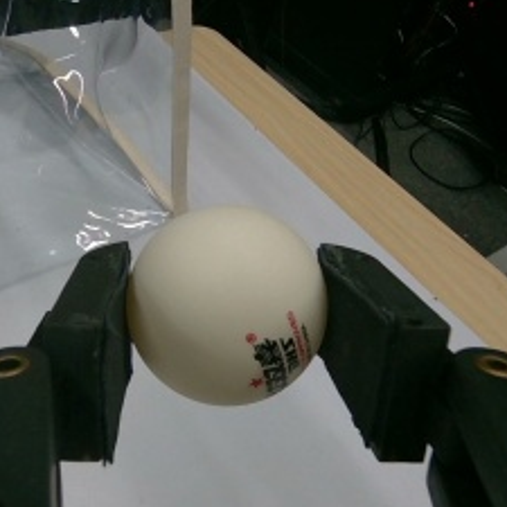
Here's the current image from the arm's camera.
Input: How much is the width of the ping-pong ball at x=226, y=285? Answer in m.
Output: 0.035 meters
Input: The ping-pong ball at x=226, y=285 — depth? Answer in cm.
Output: That's 8.2 centimeters.
